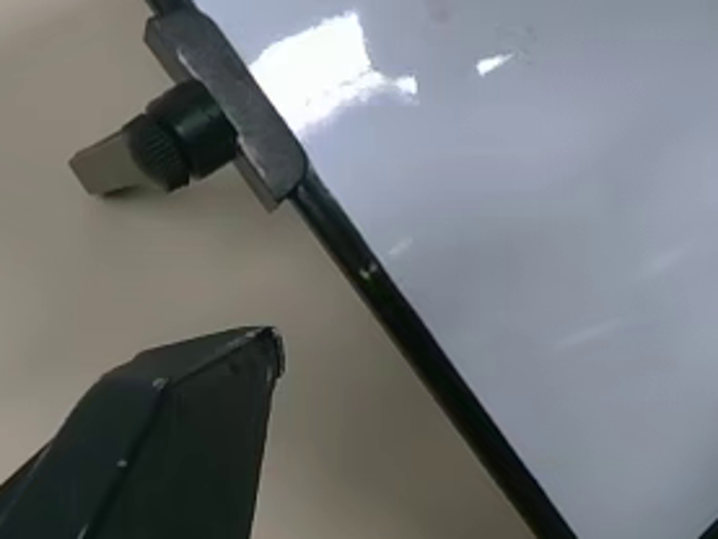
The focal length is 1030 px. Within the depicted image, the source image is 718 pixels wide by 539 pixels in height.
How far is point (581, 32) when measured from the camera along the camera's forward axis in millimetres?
169

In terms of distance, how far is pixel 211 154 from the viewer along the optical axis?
0.459 feet

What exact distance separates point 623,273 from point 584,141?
0.075 ft

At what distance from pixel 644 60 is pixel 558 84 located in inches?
0.67

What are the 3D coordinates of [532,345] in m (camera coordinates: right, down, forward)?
(0.027, 0.012, 0.159)

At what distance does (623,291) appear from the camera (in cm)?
16.4

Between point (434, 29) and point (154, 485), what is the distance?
0.11 m

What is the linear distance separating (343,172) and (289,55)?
0.76 inches

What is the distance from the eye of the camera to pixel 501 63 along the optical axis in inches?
6.50

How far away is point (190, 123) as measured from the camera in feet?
0.46

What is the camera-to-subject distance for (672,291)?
166 millimetres

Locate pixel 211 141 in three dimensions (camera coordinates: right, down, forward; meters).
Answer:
(-0.019, -0.017, 0.139)

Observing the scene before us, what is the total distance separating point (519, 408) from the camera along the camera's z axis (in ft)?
0.52

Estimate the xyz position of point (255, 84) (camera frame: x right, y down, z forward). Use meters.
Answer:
(-0.013, -0.025, 0.141)

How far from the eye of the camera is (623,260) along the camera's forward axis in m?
0.17

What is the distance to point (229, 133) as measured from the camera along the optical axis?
5.51 inches
